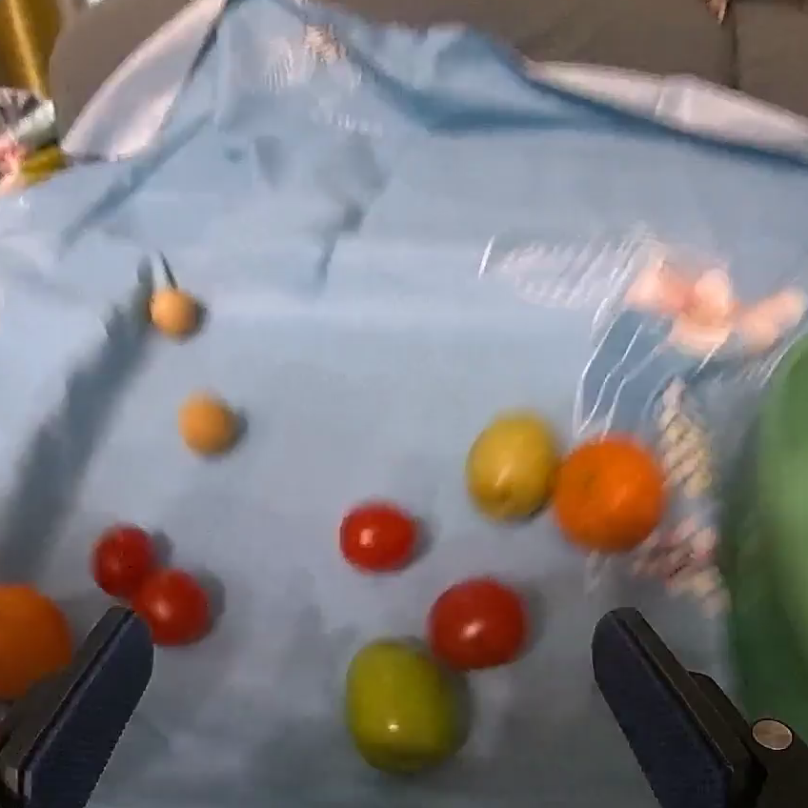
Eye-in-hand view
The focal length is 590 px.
The depth of the tomato at pixel (474, 618) is seven inches.
